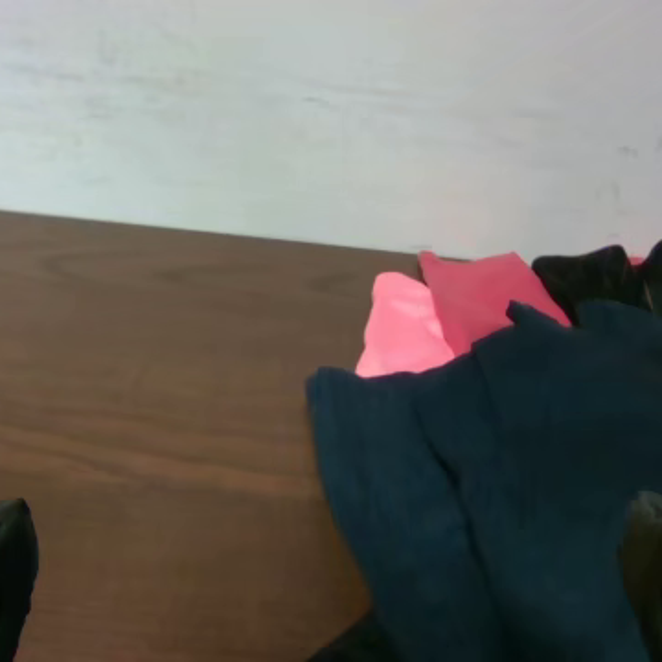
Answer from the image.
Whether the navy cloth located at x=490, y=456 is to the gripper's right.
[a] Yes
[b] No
[a] Yes
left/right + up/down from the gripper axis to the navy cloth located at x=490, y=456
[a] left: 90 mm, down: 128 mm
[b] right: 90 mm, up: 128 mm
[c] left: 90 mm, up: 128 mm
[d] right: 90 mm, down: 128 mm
[d] right: 90 mm, down: 128 mm
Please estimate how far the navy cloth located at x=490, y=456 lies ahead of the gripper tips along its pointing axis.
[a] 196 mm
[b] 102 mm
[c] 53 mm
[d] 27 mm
[a] 196 mm
